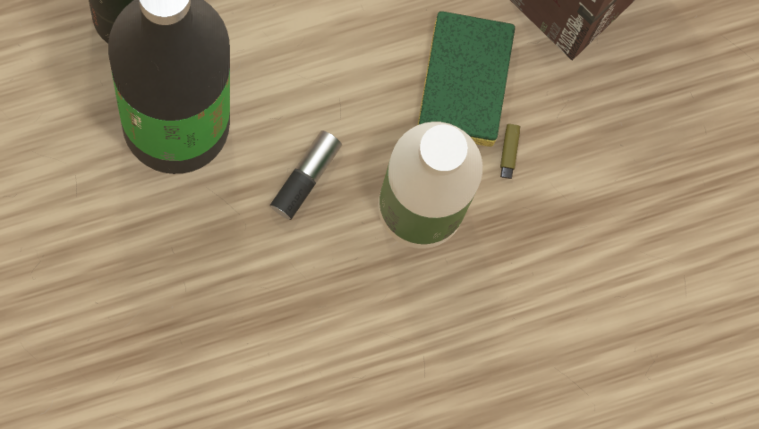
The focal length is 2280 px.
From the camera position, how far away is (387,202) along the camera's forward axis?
154.3 cm

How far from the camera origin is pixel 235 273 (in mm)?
1588

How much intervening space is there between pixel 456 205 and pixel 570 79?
197mm

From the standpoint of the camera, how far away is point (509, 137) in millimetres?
1614

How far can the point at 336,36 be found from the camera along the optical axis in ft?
5.345

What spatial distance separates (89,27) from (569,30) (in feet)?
1.112

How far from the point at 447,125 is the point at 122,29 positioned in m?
0.212

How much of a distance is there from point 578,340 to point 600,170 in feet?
0.407

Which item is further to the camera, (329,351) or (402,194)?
(329,351)

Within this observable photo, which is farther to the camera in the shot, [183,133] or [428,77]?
[428,77]

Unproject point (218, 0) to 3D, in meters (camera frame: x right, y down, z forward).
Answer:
(-0.115, -0.153, 1.629)

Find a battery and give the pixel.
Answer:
[305, 174]

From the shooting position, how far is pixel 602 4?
150.5 cm

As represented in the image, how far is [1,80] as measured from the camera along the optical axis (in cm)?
160.7

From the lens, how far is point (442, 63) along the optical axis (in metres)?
1.605

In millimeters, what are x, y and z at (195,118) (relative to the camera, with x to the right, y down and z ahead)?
(-118, -62, 1463)

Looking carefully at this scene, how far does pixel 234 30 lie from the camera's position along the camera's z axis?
162.5cm
